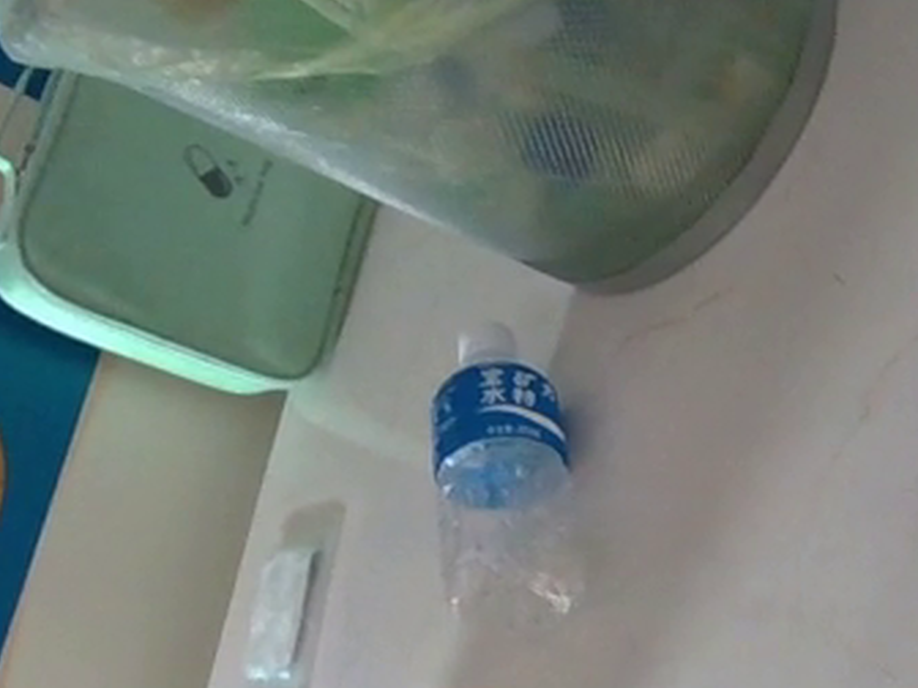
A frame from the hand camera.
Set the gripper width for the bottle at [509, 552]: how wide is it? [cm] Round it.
About 6 centimeters.
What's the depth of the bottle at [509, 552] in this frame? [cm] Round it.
About 48 centimeters.
